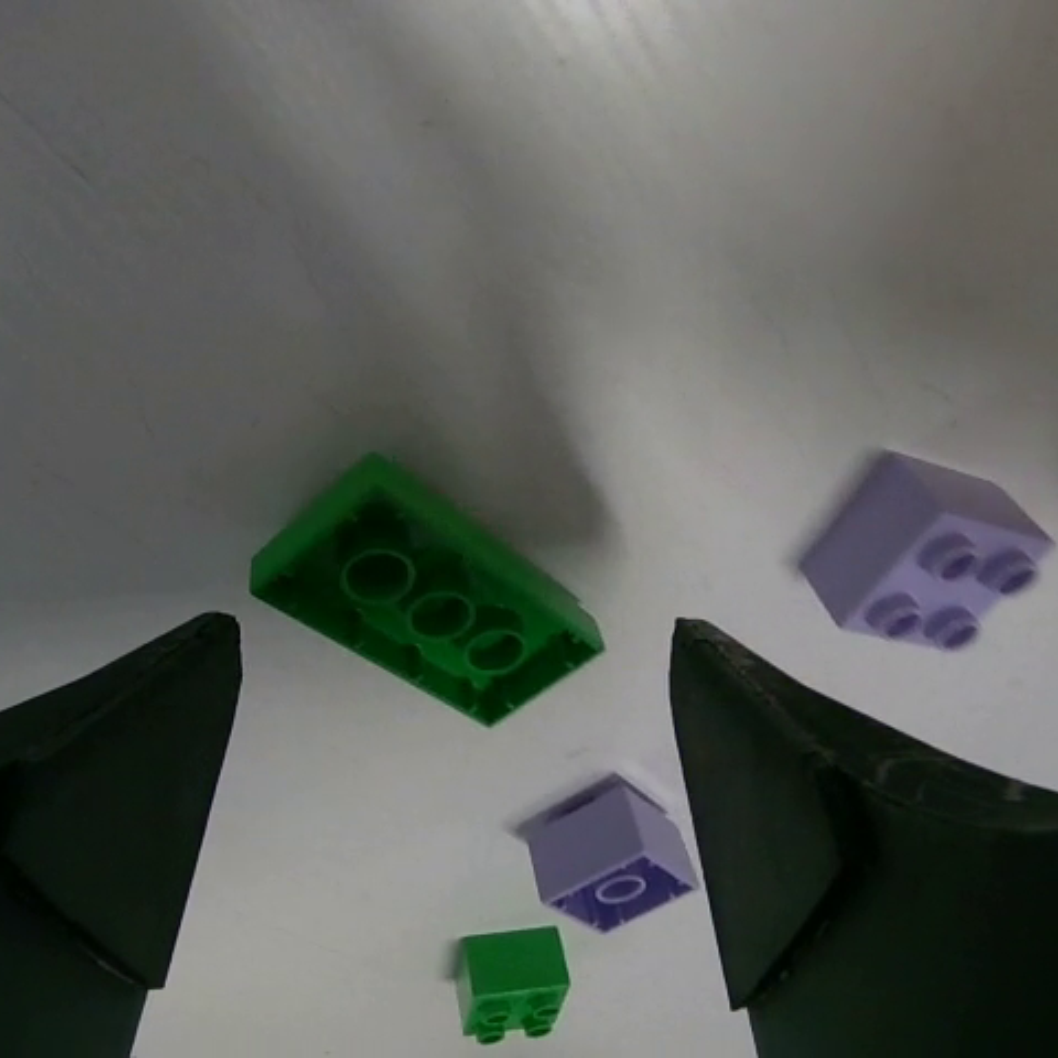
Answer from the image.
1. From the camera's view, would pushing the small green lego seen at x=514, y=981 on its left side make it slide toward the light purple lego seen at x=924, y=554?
yes
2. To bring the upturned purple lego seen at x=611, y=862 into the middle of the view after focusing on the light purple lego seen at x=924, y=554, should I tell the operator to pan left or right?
left
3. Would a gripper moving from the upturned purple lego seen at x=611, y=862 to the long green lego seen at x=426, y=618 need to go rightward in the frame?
no
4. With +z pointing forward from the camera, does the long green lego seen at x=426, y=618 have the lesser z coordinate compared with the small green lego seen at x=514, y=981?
yes
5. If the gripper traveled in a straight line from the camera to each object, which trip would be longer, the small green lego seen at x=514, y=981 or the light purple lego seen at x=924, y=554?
the small green lego
